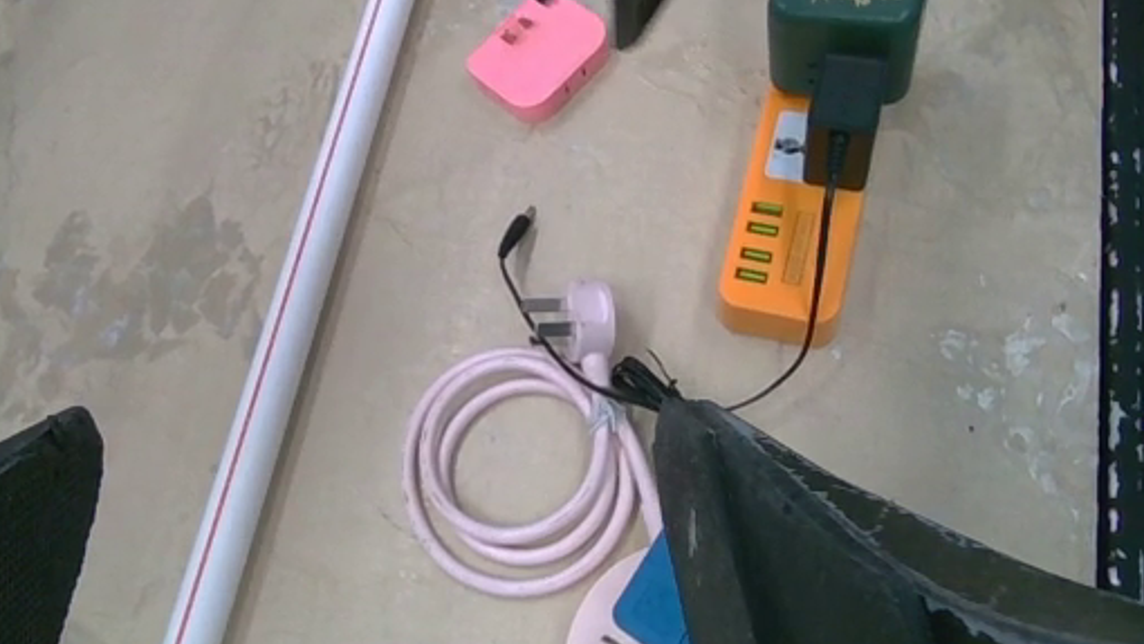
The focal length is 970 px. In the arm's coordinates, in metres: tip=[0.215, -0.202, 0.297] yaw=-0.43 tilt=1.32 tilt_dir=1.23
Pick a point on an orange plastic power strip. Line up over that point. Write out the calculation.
Orange plastic power strip: at (768, 272)
Where the gripper would land: (613, 589)
Gap right in the picture ≈ 0.065 m
Gap up in the picture ≈ 0.130 m
Picture right, in the arm's axes = (cos(yaw), sin(yaw)) = (cos(-0.43), sin(-0.43)) = (0.909, -0.417)
Picture up, in the arm's axes = (-sin(yaw), cos(yaw)) = (0.417, 0.909)
Move = gap right × picture right + gap up × picture up = 0.065 × (0.909, -0.417) + 0.130 × (0.417, 0.909) = (0.113, 0.091) m
New position = tip + move = (0.215, -0.202) + (0.113, 0.091) = (0.328, -0.111) m
Length of the move = √(0.113² + 0.091²) = 0.145 m
Lined up to begin with (within 0.02 m)? 0.145 ≥ 0.02, so no
